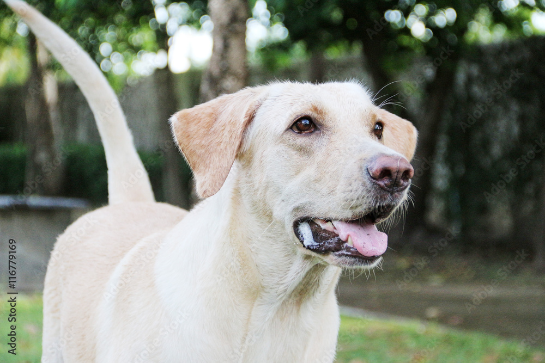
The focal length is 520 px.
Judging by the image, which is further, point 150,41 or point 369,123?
point 150,41

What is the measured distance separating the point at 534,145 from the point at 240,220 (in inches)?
300

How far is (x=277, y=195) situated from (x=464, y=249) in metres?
7.86

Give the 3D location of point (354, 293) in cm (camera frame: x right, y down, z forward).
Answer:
(113, 154, 725)

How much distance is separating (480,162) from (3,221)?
7646mm

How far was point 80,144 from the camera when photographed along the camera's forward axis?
12633 mm

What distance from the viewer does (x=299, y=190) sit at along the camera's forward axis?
225cm

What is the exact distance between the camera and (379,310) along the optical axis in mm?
6406

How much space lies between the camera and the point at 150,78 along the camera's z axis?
13094 millimetres

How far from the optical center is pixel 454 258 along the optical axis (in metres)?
8.99

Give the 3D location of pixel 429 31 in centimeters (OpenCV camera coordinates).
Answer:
(230, -221, 770)

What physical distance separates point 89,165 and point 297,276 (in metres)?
10.6

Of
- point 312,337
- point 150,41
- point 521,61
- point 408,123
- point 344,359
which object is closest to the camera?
point 312,337

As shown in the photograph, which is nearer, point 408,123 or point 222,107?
point 222,107

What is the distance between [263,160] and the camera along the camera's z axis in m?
2.37

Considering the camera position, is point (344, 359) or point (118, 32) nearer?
point (344, 359)

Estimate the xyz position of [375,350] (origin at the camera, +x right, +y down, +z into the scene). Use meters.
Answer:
(0.94, 1.55, 4.80)

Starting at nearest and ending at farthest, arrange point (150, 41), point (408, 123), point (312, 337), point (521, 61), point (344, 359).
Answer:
point (312, 337)
point (408, 123)
point (344, 359)
point (521, 61)
point (150, 41)

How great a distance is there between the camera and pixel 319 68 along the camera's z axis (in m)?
9.90

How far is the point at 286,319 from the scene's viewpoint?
7.61 feet

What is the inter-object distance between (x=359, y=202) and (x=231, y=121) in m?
0.70

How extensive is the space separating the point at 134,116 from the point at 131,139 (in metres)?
9.91

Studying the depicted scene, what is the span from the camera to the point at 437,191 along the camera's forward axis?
31.7 feet
